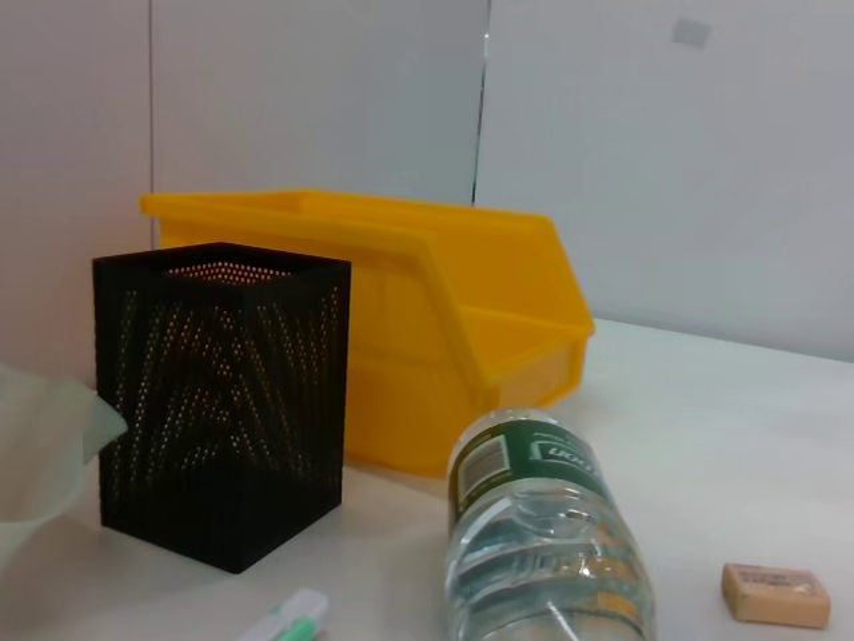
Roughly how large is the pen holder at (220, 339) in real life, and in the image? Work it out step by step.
Actual span: about 14.1 cm
Edges: (222, 245), (222, 568)
Span in the image = 568 - 245 = 323 px
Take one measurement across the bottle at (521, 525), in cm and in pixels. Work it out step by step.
Actual span: about 5.3 cm
Edges: (451, 525), (625, 525)
Span in the image = 625 - 451 = 174 px
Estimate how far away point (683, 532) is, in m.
0.36
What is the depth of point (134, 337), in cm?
30.5
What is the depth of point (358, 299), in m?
0.38
